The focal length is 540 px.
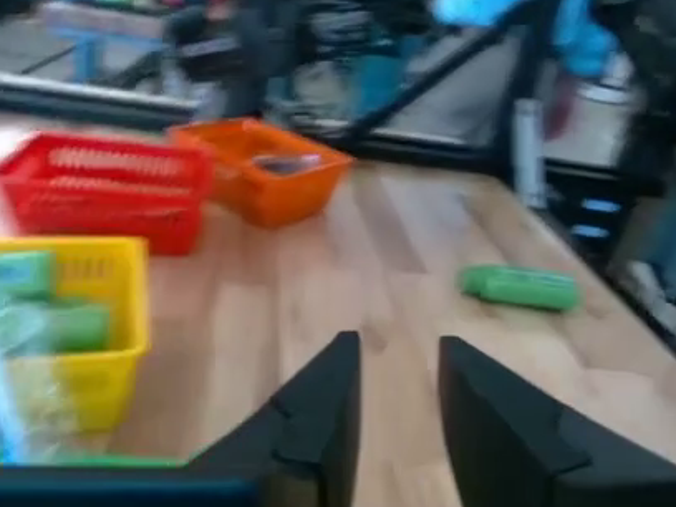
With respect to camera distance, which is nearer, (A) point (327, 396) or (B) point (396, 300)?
(A) point (327, 396)

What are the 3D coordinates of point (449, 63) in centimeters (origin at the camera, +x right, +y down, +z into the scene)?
(15.5, -26.2, 74.8)

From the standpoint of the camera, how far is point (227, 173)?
0.516 meters

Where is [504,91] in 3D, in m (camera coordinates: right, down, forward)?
(0.241, -0.233, 0.777)

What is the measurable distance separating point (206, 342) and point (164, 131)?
18.08 inches

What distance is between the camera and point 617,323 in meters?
0.461

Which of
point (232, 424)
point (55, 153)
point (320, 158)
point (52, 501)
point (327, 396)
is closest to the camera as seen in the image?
point (52, 501)

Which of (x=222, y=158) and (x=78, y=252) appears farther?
(x=222, y=158)

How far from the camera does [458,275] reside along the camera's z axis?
0.494 m

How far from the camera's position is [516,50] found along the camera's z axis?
2.454 ft

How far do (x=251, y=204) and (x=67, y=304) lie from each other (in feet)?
0.752

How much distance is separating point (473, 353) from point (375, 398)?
25.0 centimetres

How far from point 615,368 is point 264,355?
0.266 metres

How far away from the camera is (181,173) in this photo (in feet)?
1.691

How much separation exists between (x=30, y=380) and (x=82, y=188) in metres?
0.231

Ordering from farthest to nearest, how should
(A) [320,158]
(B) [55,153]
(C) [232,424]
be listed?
(A) [320,158] → (B) [55,153] → (C) [232,424]

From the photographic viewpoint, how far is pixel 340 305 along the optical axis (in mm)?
420

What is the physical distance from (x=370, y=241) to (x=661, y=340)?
27.4 cm

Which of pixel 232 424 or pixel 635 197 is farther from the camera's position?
pixel 635 197

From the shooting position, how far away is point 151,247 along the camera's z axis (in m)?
0.439

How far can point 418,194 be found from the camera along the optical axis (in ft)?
2.204

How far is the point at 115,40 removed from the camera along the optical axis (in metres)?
1.763

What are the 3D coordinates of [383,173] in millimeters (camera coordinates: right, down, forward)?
(62, -108, 731)
